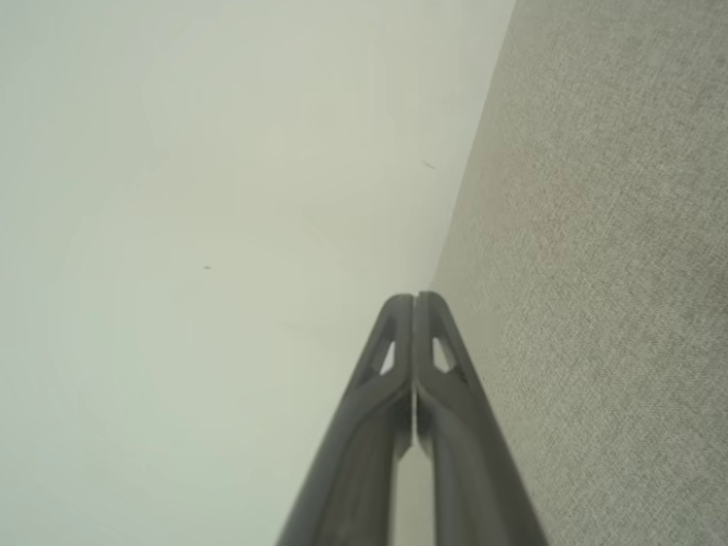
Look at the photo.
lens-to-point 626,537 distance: 176 millimetres
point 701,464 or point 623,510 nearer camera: point 701,464
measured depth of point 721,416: 146 millimetres
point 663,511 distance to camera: 161 millimetres
